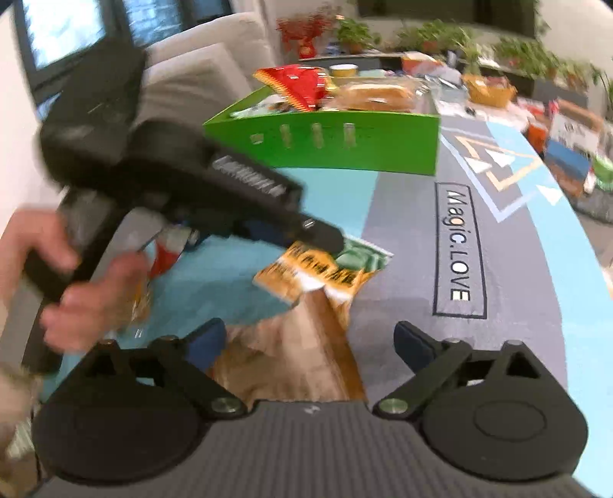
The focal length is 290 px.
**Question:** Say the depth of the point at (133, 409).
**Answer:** Maybe 4.6 cm.

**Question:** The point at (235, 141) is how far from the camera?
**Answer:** Depth: 32.0 cm.

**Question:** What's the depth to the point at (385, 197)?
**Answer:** I'd estimate 26.4 cm.

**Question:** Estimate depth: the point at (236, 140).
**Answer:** 31.8 cm or so.

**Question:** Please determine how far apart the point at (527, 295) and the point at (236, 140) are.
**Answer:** Approximately 33.7 cm.

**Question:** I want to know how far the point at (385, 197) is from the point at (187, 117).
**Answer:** I'd say 55.2 cm.

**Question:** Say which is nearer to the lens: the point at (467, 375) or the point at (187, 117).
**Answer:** I'd say the point at (467, 375).

